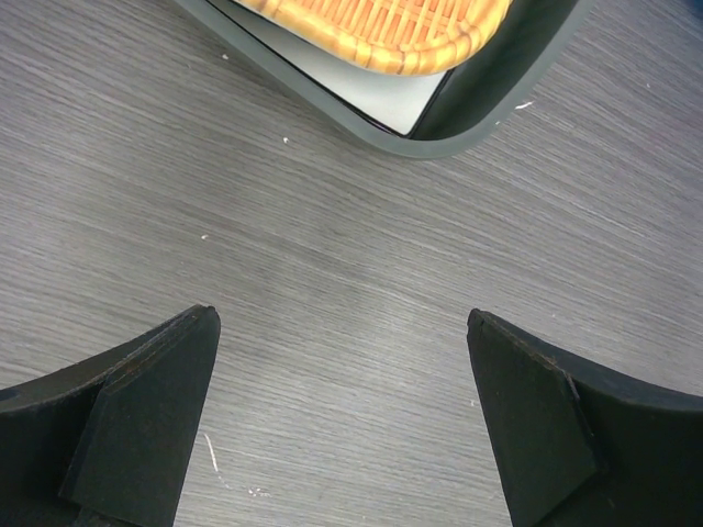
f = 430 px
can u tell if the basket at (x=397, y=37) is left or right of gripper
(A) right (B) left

(A)

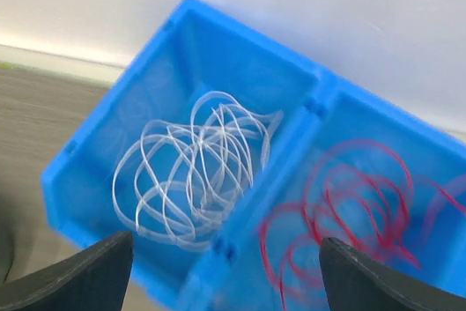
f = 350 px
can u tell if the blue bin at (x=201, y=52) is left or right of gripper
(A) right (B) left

(B)

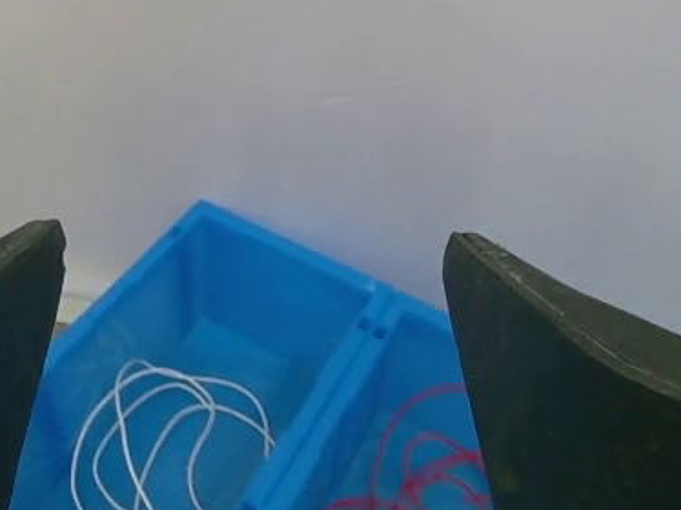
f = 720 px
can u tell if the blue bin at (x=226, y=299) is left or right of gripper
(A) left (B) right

(A)

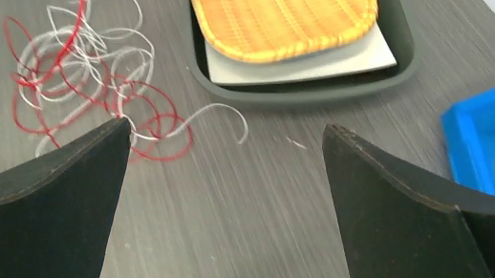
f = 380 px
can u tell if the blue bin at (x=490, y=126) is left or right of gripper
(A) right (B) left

(A)

